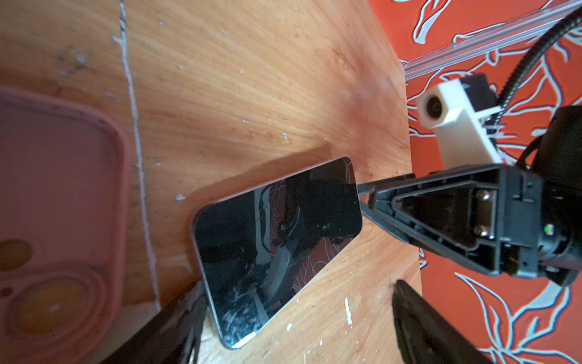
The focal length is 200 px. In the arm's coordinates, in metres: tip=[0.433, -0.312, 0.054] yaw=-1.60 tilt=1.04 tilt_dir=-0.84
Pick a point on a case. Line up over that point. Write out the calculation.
Case: at (63, 205)
Going straight down, the gripper lands at: (253, 281)
Error right in the image ≈ -0.073 m
Error up in the image ≈ 0.037 m
Image right, in the arm's axes = (cos(yaw), sin(yaw)) = (cos(-1.60), sin(-1.60)) = (-0.029, -1.000)
Image up, in the arm's axes = (-sin(yaw), cos(yaw)) = (1.000, -0.029)
Move = error right · image right + error up · image up = -0.073 · (-0.029, -1.000) + 0.037 · (1.000, -0.029) = (0.039, 0.072) m
Target = tip + move = (0.433, -0.312) + (0.039, 0.072) = (0.472, -0.240) m
Distance to move = √(0.039² + 0.072²) = 0.082 m
Lined up to begin with (within 0.02 m)? 0.082 ≥ 0.02, so no
